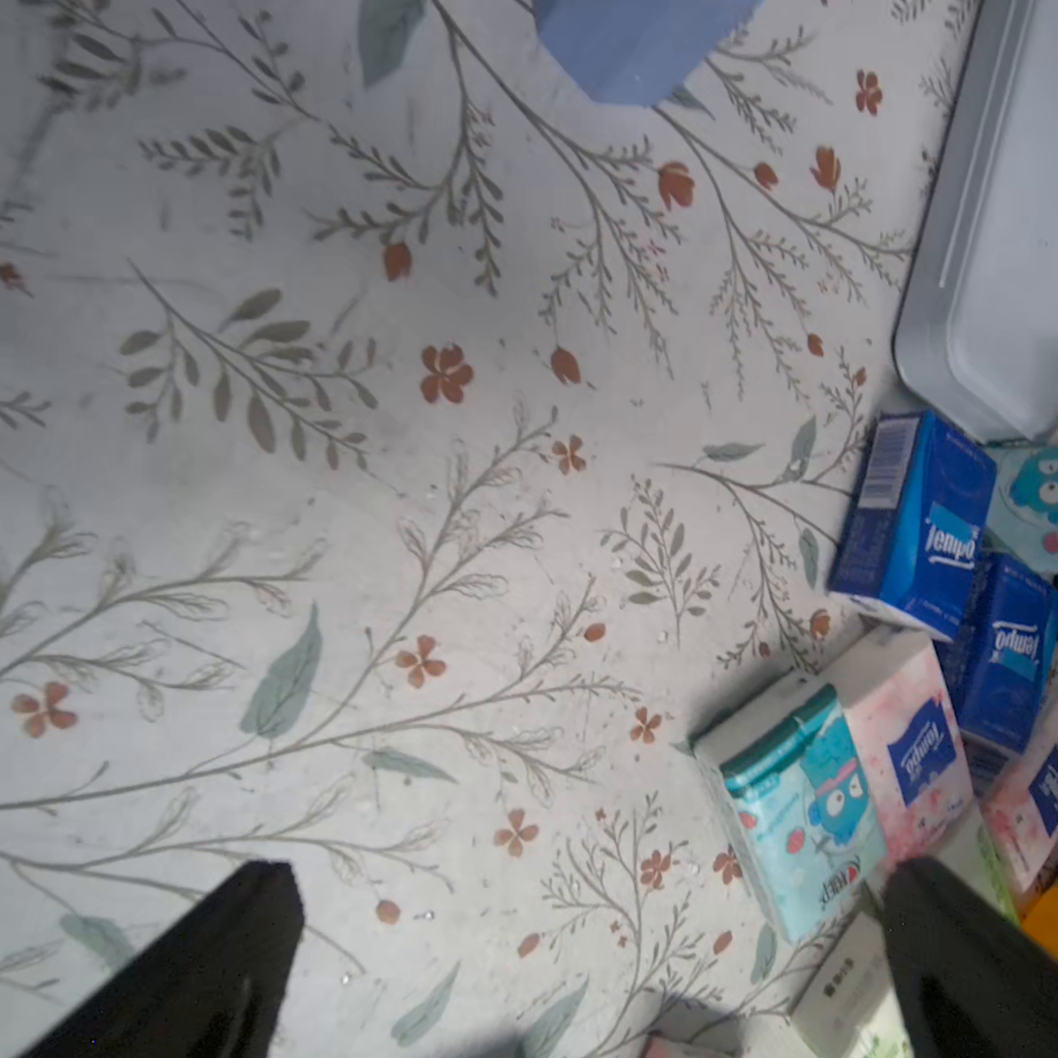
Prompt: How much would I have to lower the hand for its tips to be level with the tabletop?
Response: 10.1 cm

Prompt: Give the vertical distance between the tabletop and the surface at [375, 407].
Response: 0.0 cm

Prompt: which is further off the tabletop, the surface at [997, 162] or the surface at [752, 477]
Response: the surface at [997, 162]

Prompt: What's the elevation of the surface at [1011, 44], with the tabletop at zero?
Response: 2.3 cm

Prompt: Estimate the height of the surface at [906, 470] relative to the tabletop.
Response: 2.4 cm

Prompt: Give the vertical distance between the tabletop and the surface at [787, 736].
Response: 2.6 cm

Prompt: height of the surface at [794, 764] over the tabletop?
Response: 2.8 cm

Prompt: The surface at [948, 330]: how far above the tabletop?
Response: 2.6 cm

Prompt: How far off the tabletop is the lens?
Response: 18.4 cm

